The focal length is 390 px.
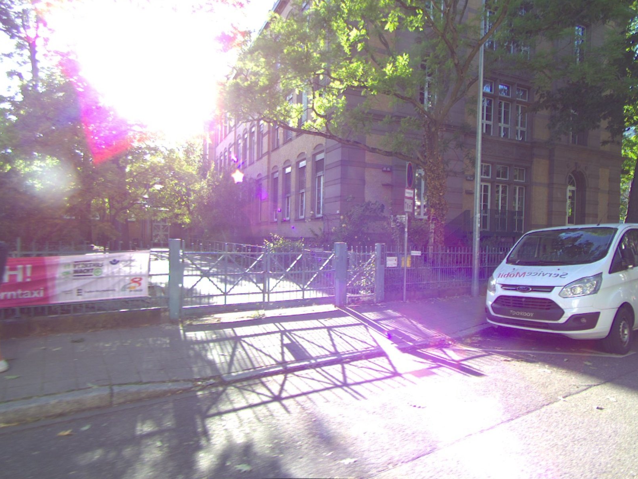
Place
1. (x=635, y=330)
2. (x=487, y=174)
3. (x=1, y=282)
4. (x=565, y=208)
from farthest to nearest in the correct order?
(x=565, y=208) → (x=487, y=174) → (x=635, y=330) → (x=1, y=282)

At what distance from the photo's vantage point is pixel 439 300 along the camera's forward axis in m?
9.47

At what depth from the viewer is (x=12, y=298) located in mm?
5314

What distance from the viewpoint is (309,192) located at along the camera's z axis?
20.0 meters

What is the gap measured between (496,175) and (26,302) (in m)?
21.5

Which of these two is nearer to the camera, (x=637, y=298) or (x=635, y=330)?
(x=637, y=298)

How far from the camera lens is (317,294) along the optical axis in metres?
9.75

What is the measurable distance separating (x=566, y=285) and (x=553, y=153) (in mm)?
19630

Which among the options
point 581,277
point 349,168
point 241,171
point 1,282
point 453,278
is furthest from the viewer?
point 241,171

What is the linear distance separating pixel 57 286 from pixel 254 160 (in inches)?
955

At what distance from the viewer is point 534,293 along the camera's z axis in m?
6.10

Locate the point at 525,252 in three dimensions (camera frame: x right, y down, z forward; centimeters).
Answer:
(347, 22, 671)

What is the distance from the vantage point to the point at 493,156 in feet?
68.9

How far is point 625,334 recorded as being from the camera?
246 inches

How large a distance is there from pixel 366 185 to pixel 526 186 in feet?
34.4

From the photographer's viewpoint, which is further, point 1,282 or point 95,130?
point 95,130

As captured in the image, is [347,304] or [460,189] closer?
[347,304]

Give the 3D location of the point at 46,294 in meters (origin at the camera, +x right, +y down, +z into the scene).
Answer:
(-3.93, 0.76, 5.54)

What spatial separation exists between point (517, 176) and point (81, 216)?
880 inches

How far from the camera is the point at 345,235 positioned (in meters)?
15.5

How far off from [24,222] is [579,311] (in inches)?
308

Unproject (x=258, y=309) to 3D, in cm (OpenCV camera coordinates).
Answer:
(-116, 129, 752)

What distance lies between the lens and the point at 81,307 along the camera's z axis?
610 cm
